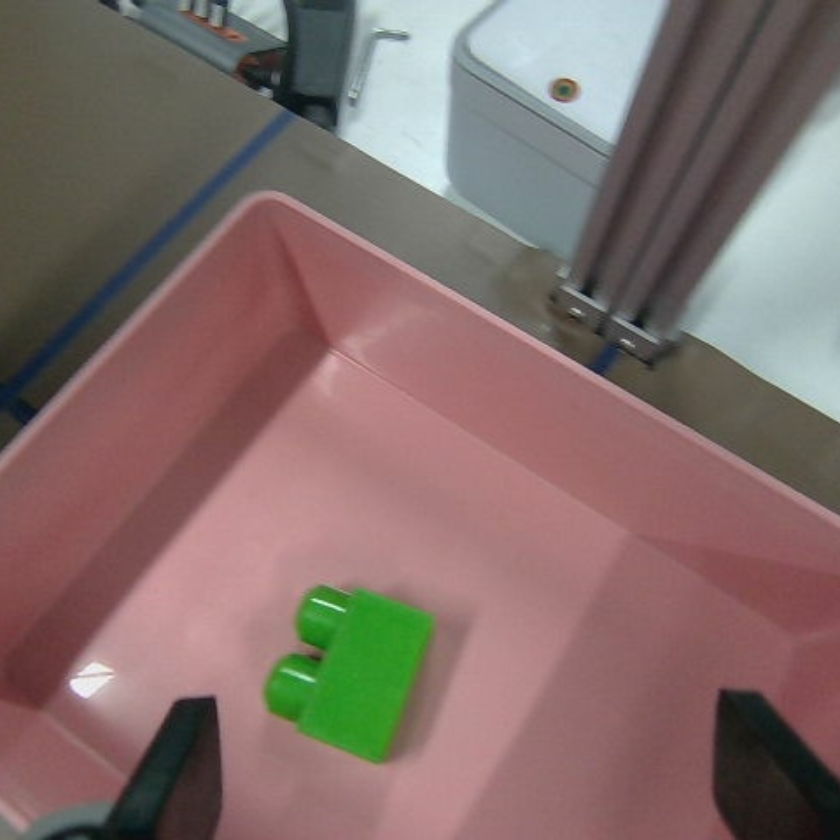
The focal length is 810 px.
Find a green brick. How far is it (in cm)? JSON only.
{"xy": [350, 671], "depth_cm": 33.8}
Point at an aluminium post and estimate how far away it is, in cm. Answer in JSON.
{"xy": [714, 158], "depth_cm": 30.1}
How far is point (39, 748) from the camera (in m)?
0.322
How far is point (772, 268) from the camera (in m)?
0.550
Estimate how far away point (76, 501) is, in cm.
35.6
